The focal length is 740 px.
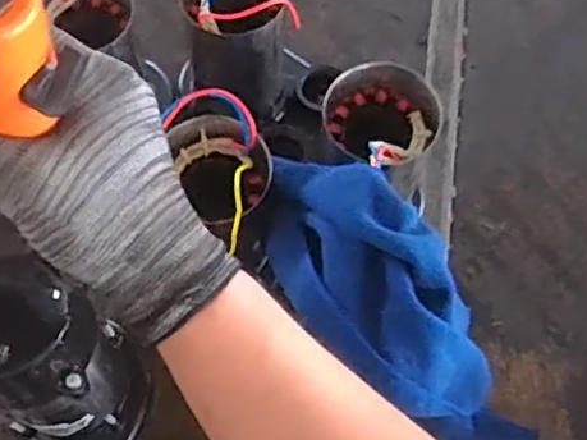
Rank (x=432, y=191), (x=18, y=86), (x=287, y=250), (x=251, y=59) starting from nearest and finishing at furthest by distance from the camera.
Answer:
(x=18, y=86) < (x=287, y=250) < (x=251, y=59) < (x=432, y=191)

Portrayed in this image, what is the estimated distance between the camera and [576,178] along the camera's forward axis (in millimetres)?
759

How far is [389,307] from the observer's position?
19.48 inches

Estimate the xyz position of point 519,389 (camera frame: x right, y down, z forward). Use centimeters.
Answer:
(20.3, 15.4, 68.7)

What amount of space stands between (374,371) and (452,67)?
0.439 metres

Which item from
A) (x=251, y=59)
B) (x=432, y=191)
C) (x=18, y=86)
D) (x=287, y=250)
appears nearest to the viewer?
(x=18, y=86)

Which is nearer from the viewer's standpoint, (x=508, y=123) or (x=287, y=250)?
(x=287, y=250)

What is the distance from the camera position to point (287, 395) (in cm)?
30.8

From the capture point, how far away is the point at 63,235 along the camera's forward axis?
11.74 inches

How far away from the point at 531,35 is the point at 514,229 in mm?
216

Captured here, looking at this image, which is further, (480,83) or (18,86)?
(480,83)

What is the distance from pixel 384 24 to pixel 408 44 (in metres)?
0.036

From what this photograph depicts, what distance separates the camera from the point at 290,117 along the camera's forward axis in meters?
0.762

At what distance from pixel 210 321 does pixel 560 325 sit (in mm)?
484

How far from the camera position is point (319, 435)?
301 mm

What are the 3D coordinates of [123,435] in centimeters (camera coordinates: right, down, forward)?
(-13.9, 17.6, 58.9)

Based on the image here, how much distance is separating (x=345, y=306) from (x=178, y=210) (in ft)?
0.652

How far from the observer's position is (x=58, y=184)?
29.1cm

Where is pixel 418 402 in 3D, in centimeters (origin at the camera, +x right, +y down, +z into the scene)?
(8.0, 11.9, 48.7)

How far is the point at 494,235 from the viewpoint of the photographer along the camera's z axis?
2.412 ft

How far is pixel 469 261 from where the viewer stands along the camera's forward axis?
28.68 inches

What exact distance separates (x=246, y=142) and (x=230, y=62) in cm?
13.6
